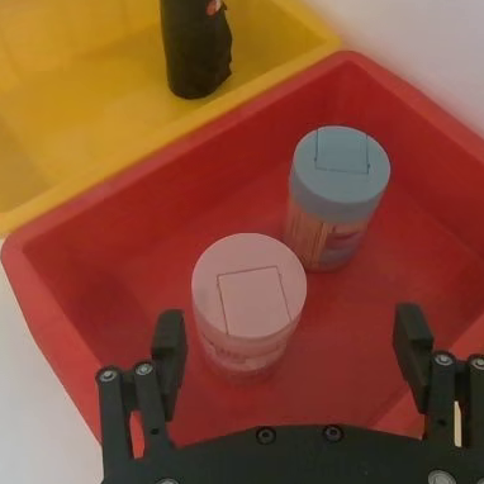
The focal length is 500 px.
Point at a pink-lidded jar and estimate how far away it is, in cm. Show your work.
Position in the image: (247, 288)
Opposite edges: (193, 307), (302, 307)
Apparent span = 302 − 193 = 109 px
Actual span ≈ 4.6 cm
Depth = focal length × actual span / apparent span = 500 × 4.6 / 109 = 21.1 cm
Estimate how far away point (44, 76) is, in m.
0.387
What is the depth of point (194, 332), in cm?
28.7
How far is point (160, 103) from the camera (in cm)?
38.2
